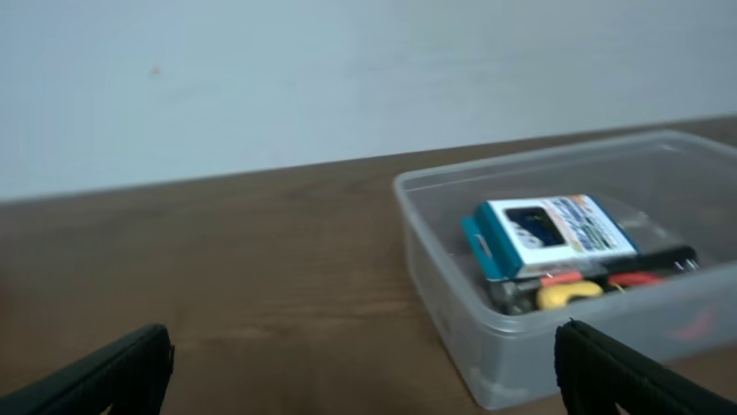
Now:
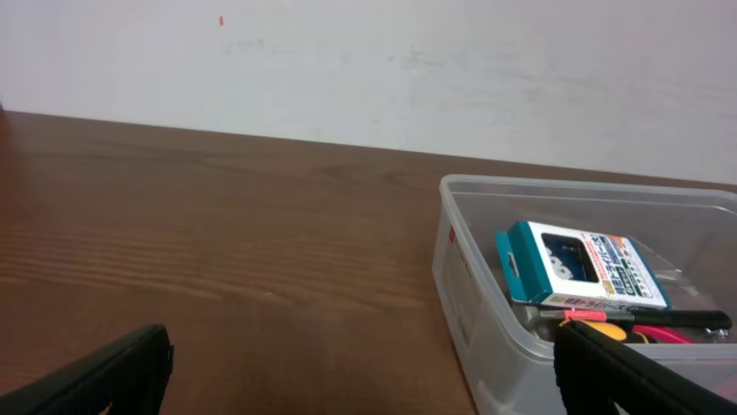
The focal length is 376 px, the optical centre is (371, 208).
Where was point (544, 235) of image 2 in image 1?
[506, 211]
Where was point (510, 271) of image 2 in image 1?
[482, 253]
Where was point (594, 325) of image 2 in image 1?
[570, 287]
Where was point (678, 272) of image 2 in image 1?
[643, 216]
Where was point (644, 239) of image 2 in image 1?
[606, 191]
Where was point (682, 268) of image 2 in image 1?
[646, 210]
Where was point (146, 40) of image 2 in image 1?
[85, 106]
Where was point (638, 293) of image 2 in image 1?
[607, 246]
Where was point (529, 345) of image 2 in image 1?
[497, 324]
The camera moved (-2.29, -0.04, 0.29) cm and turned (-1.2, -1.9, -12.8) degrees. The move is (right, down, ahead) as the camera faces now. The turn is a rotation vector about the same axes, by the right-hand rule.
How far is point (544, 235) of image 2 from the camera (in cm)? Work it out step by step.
In image 1: (506, 211)
Lens distortion: small
With the camera's turn undone = (506, 211) rotated by (1.2, 1.9, 12.8) degrees = (517, 235)
Parallax in x = 517 - 544 = -27 px
Pixels from centre = 517 - 371 = 146 px
Depth = (focal length * move right - pixels from centre * move ahead) / parallax = (376 * (-2.29) - 146 * 0.29) / (-27) = (-861.04 - 42.34) / (-27) = -903.38 / (-27) = 33.5 cm
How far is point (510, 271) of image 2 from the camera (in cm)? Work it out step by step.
In image 1: (482, 253)
Lens distortion: small
With the camera's turn undone = (482, 253) rotated by (1.2, 1.9, 12.8) degrees = (483, 271)
Parallax in x = 483 - 510 = -27 px
Pixels from centre = 483 - 371 = 112 px
Depth = (focal length * move right - pixels from centre * move ahead) / parallax = (376 * (-2.29) - 112 * 0.29) / (-27) = (-861.04 - 32.48) / (-27) = -893.52 / (-27) = 33.1 cm
